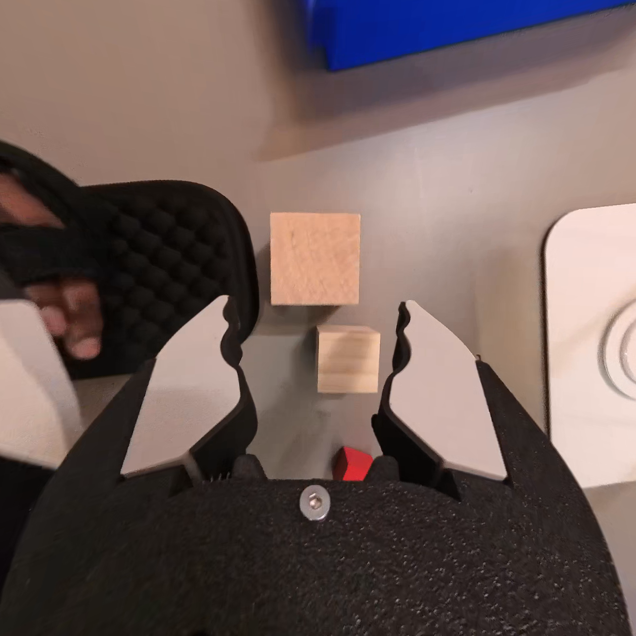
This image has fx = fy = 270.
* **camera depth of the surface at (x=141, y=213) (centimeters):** 17
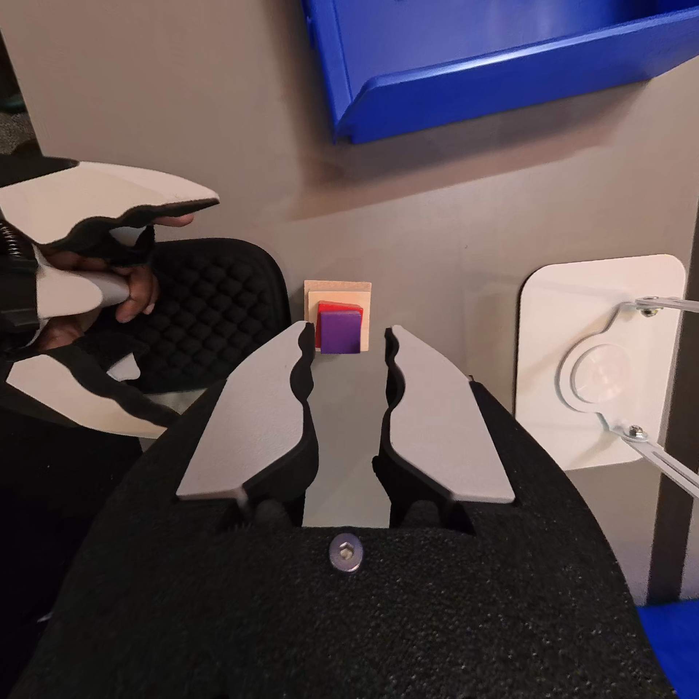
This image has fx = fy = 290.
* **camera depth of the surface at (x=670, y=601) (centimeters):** 40
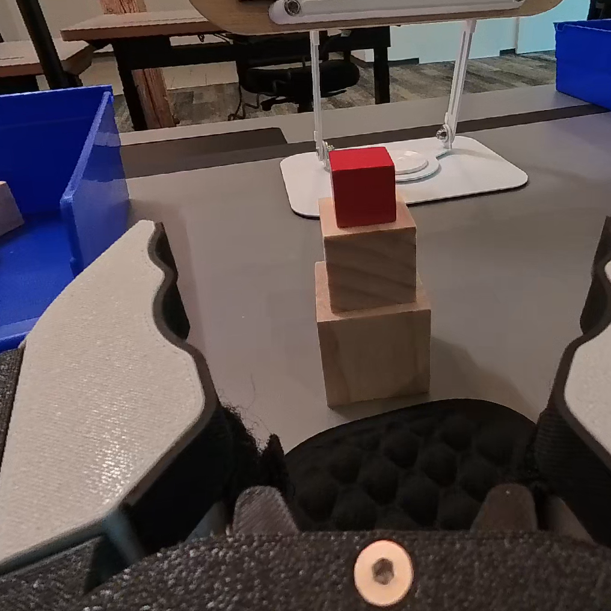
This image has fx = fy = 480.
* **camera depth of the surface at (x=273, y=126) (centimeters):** 66
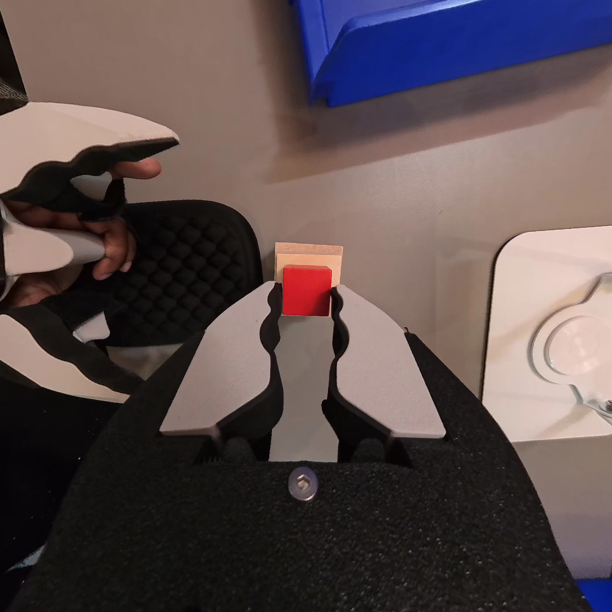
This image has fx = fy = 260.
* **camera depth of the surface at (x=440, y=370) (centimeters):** 8
